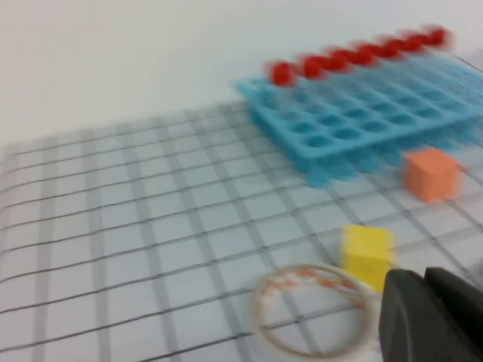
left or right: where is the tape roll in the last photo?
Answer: right
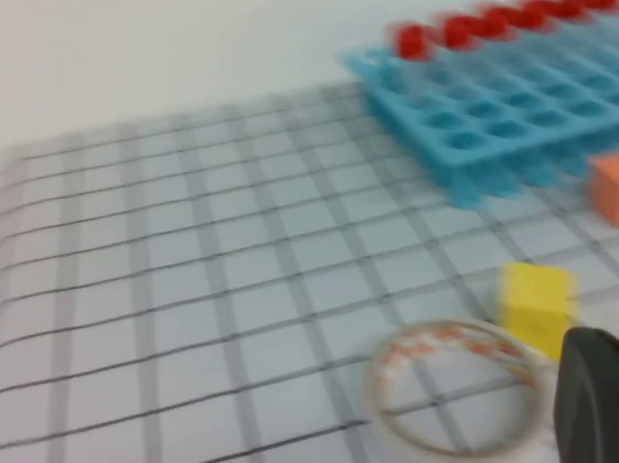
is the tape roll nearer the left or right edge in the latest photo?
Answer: right
